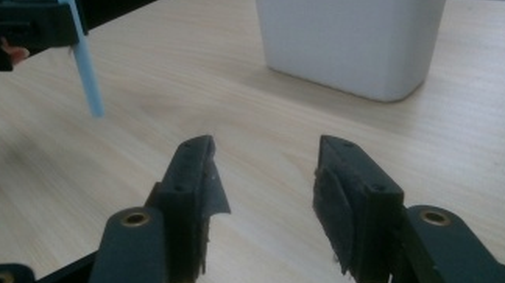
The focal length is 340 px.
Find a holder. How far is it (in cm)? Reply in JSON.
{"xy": [352, 17], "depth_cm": 24.1}
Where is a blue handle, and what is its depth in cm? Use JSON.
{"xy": [77, 47], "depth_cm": 19.7}
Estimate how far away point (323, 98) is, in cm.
29.0
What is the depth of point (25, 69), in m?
0.462
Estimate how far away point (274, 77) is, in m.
0.333
